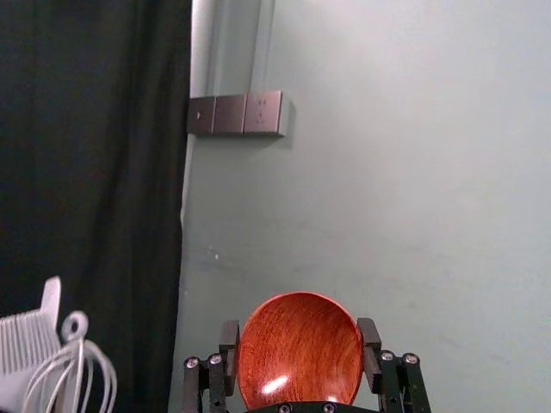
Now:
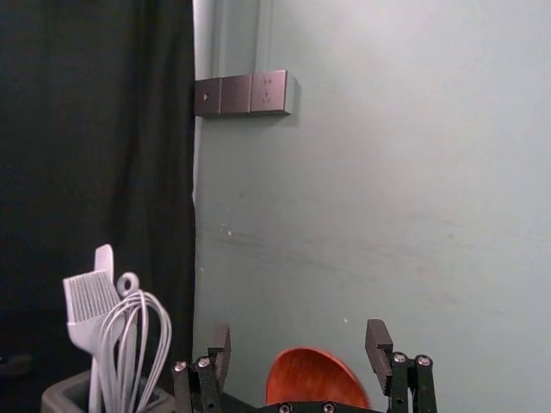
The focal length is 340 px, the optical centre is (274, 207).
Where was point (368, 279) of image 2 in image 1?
[358, 313]
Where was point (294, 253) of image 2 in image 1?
[282, 281]
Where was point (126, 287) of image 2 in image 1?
[73, 330]
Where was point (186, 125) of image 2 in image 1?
[178, 142]
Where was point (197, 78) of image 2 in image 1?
[192, 96]
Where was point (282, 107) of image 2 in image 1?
[276, 129]
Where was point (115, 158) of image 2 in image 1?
[101, 173]
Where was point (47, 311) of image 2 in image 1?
hidden
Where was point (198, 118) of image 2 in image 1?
[191, 136]
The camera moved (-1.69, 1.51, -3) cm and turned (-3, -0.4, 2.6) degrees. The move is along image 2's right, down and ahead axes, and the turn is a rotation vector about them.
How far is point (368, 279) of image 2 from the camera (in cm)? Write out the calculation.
In image 1: (358, 313)
Lens distortion: small
Corrected for the turn = (358, 313) rotated by (3, 0.4, -2.6) degrees = (364, 290)
Shift in y = 290 - 279 = 11 px
Pixels from centre = 290 - 207 = 83 px
Depth = (focal length * move down - pixels from centre * move ahead) / shift = (340 * 1.51 - 83 * (-3)) / 11 = (513.4 - (-249)) / 11 = 762.4 / 11 = 69.3 cm
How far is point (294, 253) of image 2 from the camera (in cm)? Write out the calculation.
In image 1: (282, 281)
Lens distortion: small
Corrected for the turn = (282, 281) rotated by (3, 0.4, -2.6) degrees = (287, 262)
Shift in y = 262 - 253 = 9 px, too small to triangulate
Estimated depth ≈ 76.3 cm
